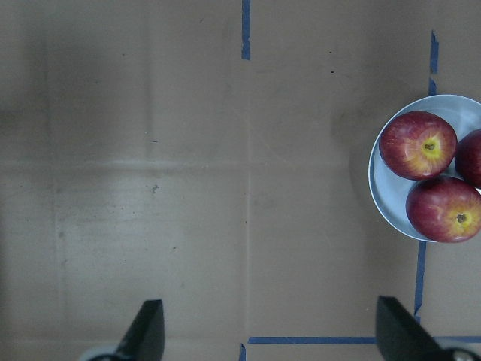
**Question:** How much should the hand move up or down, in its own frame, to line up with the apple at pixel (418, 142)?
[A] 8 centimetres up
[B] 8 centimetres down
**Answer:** A

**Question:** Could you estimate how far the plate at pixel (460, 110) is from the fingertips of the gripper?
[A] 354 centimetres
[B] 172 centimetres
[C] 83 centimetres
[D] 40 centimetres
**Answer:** D

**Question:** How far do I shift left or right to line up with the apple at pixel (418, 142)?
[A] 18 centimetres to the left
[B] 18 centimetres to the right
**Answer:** B

